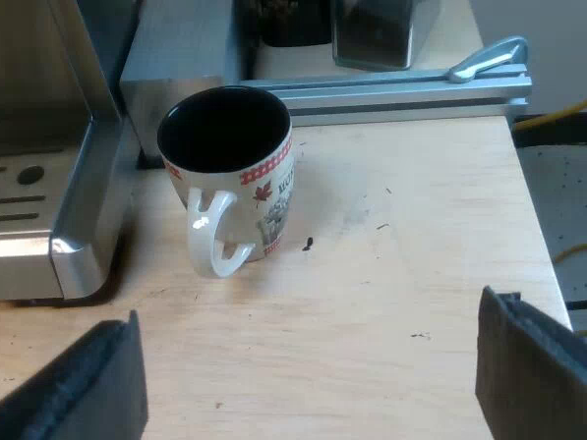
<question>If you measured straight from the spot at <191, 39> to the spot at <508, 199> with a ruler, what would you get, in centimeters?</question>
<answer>Best guess: 27.3 centimeters.</answer>
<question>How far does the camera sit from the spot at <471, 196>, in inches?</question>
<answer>That's 17.7 inches.</answer>
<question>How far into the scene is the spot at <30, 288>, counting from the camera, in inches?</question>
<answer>That's 15.4 inches.</answer>
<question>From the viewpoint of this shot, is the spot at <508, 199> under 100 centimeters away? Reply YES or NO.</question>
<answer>YES</answer>
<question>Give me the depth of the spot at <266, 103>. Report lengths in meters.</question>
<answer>The spot at <266, 103> sits about 0.387 meters away.</answer>
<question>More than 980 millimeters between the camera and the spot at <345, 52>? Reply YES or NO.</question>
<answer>NO</answer>
